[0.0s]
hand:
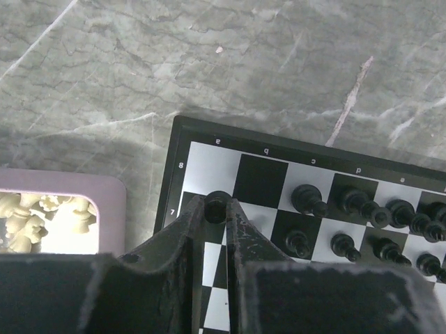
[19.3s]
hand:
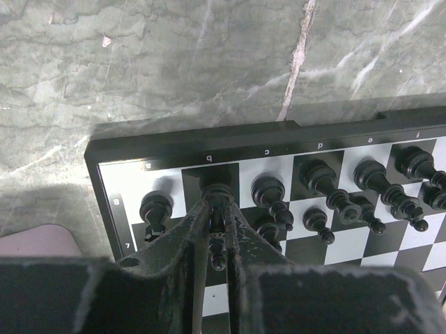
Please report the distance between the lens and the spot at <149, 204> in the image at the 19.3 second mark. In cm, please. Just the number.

16.3

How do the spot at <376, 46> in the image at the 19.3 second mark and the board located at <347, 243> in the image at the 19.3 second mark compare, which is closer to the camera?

spot at <376, 46> in the image at the 19.3 second mark

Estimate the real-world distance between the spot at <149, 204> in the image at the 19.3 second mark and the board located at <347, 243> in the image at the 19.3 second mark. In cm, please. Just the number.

14.3

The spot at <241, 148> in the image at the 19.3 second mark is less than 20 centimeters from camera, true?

Yes

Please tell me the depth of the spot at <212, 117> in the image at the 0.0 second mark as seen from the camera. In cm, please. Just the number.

20.7

